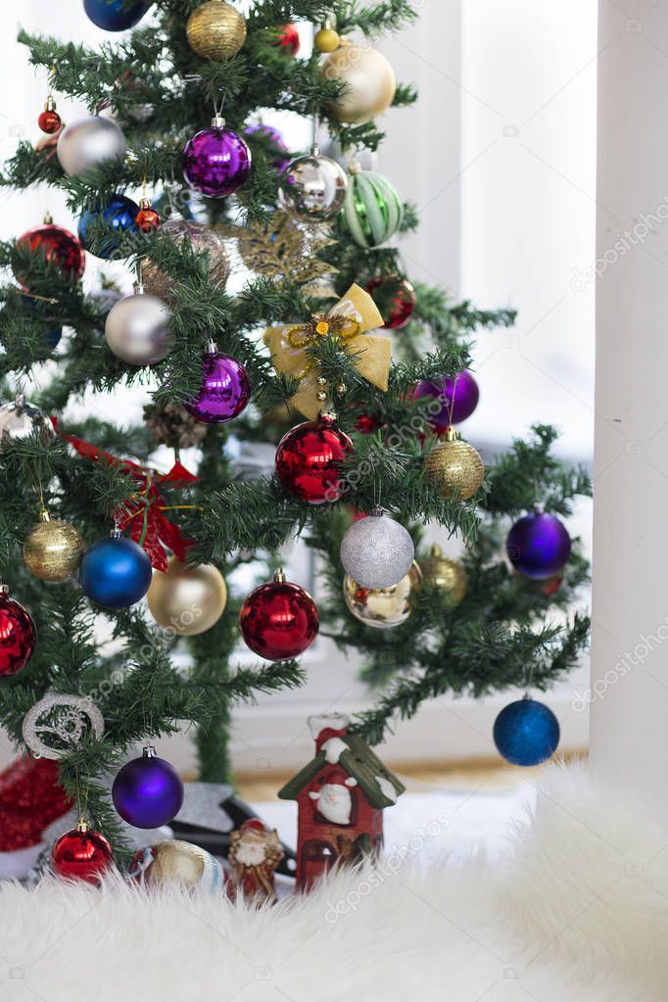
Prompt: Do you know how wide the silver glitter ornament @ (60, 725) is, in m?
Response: 0.062 m

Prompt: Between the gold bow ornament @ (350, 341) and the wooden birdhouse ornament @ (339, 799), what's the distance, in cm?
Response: 37.9 cm

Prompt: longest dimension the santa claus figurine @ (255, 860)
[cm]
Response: 7.2 cm

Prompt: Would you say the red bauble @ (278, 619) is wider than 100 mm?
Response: Nope

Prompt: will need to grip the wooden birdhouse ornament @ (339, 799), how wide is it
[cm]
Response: 9.4 cm

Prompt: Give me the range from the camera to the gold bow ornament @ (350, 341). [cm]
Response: 120.9 cm

